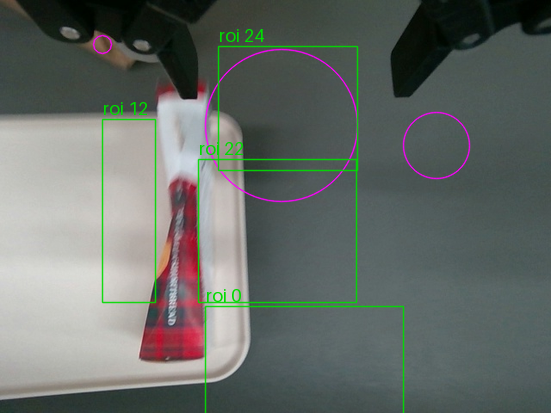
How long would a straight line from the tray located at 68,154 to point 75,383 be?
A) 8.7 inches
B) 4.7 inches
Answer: A
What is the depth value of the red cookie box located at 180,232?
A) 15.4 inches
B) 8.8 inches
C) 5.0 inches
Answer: B
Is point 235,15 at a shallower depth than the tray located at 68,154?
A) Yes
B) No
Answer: B
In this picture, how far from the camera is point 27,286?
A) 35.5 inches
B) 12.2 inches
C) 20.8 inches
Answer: B
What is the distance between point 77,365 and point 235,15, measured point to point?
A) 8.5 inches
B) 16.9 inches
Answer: B
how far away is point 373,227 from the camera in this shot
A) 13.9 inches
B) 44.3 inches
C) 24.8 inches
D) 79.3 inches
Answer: A
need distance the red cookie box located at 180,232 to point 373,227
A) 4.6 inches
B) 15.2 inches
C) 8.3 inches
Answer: C
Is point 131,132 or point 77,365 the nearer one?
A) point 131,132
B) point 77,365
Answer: B
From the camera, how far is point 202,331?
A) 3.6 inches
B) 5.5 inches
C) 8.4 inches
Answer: C
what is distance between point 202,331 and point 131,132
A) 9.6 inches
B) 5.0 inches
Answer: A
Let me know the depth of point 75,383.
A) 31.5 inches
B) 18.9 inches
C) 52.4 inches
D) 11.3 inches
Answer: D
